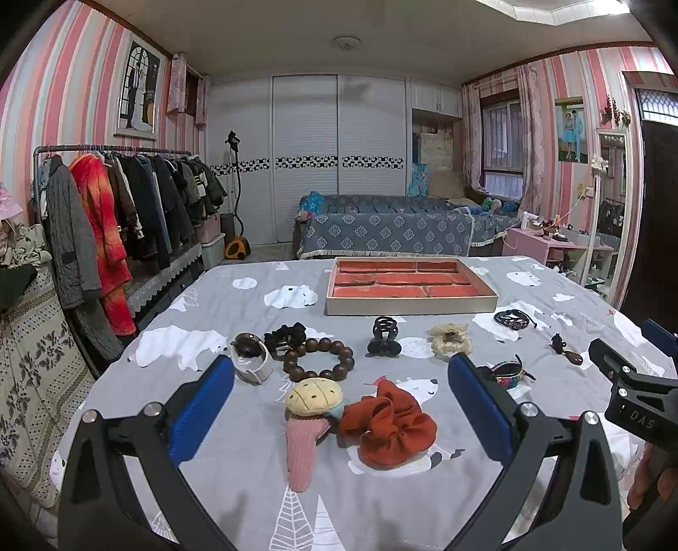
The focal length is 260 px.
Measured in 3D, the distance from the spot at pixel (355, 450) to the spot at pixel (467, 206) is 339 centimeters.
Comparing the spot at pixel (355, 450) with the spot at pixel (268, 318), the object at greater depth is the spot at pixel (268, 318).
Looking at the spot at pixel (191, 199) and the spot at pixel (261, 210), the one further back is the spot at pixel (261, 210).
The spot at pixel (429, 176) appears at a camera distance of 361 centimeters.
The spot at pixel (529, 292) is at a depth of 51 centimeters.
